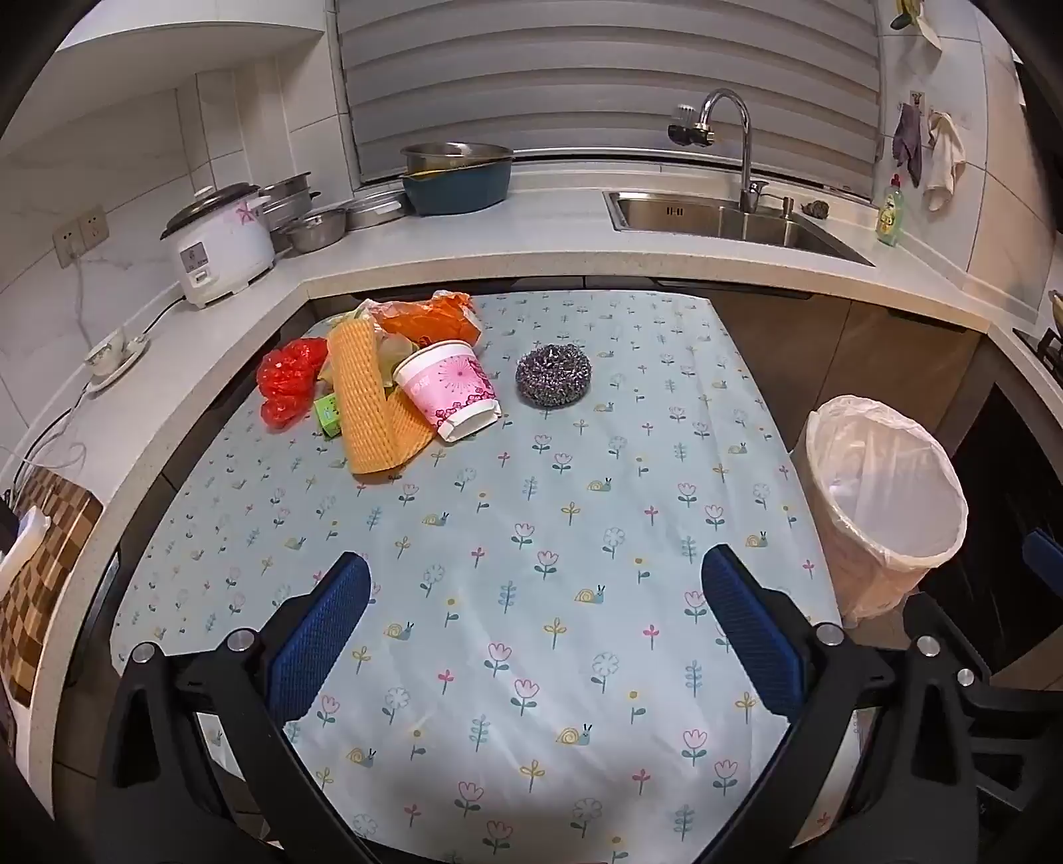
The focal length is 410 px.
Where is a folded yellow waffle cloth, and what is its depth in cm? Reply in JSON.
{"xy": [369, 406], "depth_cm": 33.4}
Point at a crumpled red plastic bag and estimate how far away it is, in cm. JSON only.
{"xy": [289, 383], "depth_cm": 42.3}
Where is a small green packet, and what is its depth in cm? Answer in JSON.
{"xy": [327, 414], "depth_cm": 39.8}
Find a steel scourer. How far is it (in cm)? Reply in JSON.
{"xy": [553, 374], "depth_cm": 39.3}
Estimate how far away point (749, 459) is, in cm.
33.0
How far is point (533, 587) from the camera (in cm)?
26.9
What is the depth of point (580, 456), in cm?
35.5
